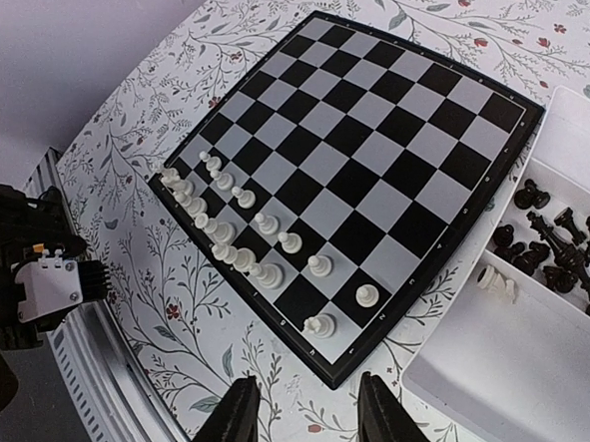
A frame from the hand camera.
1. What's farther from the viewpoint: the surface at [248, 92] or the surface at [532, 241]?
The surface at [248, 92].
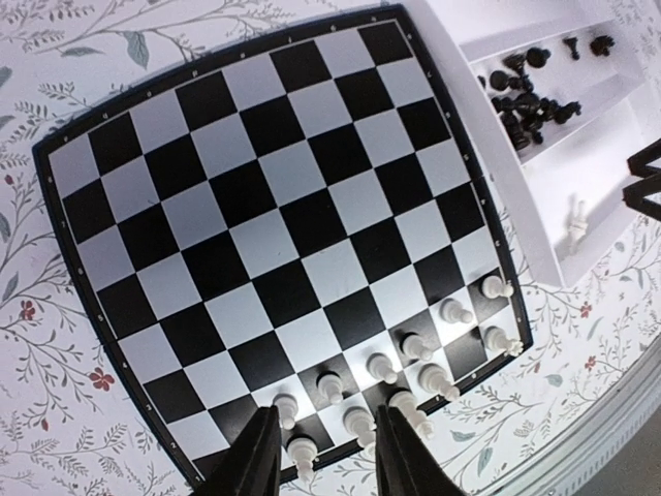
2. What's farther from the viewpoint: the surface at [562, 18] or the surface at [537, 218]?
The surface at [562, 18].
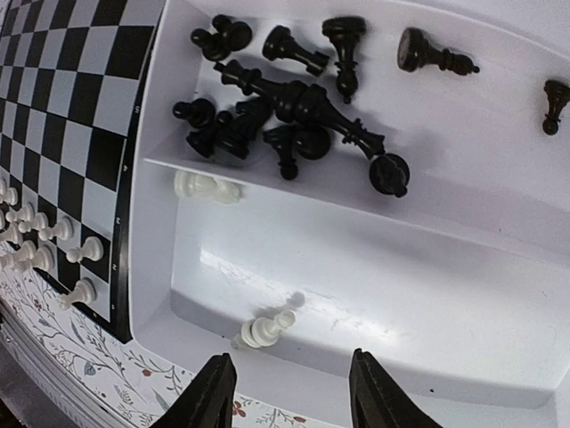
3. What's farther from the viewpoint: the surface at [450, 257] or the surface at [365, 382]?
The surface at [450, 257].
